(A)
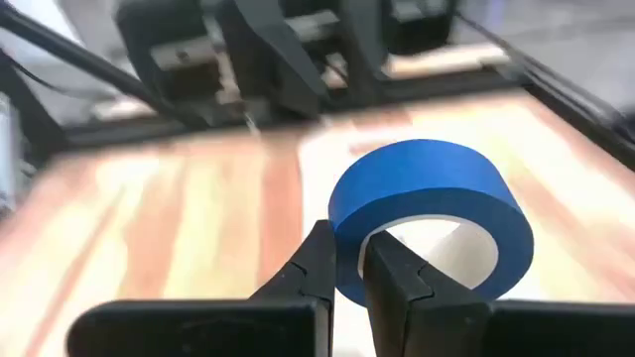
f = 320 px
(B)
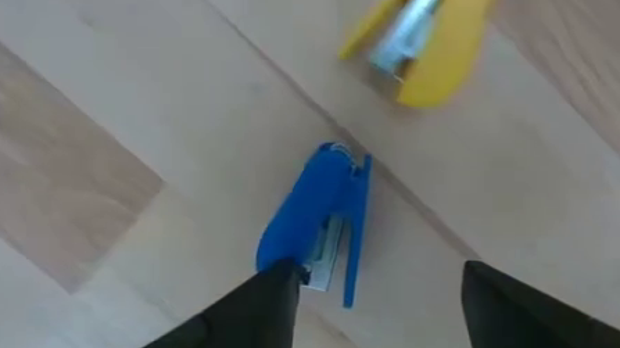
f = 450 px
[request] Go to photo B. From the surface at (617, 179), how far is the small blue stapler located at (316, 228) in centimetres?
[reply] 8
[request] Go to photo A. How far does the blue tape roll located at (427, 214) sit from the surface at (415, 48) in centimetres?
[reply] 16
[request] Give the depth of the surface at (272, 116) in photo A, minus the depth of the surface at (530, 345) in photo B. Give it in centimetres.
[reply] 42
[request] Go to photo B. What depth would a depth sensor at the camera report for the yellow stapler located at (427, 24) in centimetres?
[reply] 10
